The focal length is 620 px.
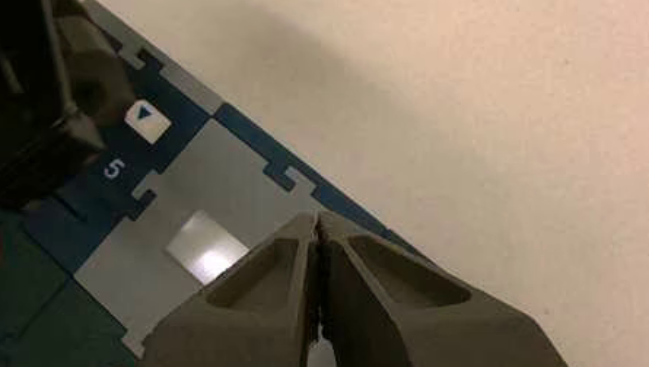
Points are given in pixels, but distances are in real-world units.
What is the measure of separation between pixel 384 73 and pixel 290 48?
2.45 inches

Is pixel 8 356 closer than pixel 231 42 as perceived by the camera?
Yes

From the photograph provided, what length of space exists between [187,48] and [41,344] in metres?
0.206

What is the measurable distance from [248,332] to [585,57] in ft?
1.192

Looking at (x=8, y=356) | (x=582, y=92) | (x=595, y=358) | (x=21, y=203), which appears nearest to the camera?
(x=21, y=203)

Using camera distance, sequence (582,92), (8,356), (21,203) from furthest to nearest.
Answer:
1. (582,92)
2. (8,356)
3. (21,203)

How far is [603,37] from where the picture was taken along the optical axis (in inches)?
15.39

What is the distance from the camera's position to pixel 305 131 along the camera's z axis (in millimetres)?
384

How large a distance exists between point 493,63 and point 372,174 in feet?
0.343

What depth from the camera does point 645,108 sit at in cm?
38.0

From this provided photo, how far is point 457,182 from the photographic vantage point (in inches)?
14.74

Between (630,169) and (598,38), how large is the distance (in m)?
0.085

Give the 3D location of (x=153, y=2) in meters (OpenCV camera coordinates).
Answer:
(-0.117, -0.124, 0.409)

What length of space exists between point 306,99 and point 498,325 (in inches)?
12.38

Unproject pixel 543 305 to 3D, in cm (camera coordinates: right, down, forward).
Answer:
(12.0, 6.6, 35.8)

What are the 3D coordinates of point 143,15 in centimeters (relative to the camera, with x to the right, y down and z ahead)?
(-12.3, -11.5, 40.7)

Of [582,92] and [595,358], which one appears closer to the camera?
[595,358]

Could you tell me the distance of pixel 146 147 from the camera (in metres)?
0.295

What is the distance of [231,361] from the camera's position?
7.6 cm

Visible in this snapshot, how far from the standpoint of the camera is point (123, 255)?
0.284 metres

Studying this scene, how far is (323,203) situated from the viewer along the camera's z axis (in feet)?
0.940

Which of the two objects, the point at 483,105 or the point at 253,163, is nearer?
the point at 253,163

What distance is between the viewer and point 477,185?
0.373 meters
